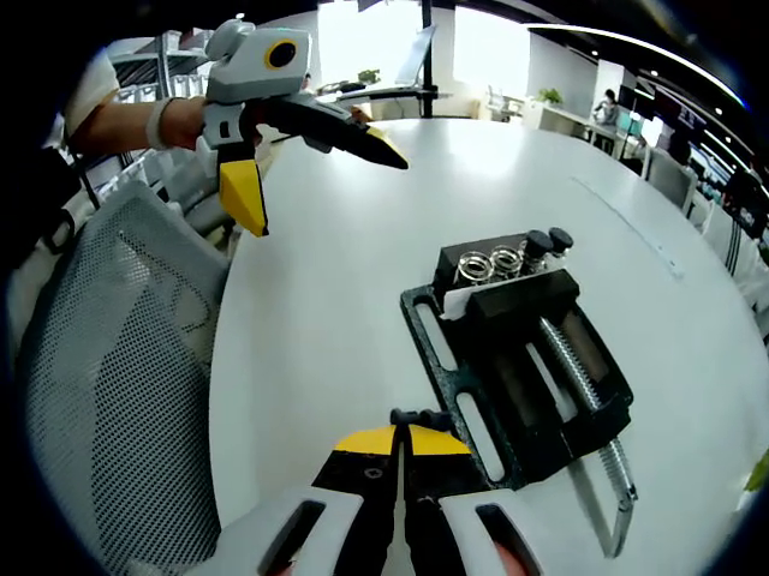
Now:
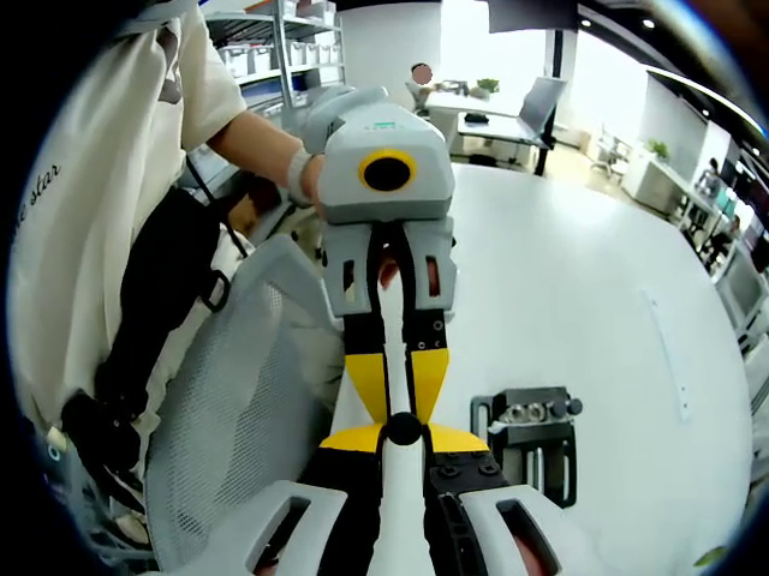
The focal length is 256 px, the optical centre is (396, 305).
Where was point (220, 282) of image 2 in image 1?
[66, 225]
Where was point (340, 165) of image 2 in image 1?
moved
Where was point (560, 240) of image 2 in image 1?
[460, 148]
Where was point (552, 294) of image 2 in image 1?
[466, 182]
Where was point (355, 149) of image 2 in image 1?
moved
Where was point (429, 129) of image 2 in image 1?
moved
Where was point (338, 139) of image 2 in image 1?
moved
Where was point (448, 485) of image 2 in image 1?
on the gripper
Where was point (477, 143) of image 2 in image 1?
hidden
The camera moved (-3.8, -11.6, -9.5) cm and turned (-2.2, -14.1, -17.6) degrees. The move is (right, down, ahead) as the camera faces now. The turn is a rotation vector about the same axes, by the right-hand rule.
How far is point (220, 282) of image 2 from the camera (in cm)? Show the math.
Match in image 1: (66, 225)
Lens distortion: too large to triangulate
Depth by eye ~ 20.0 cm
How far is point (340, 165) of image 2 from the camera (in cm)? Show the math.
Match in image 1: it moved, so can't triangulate
Depth by eye ~ 10.9 cm
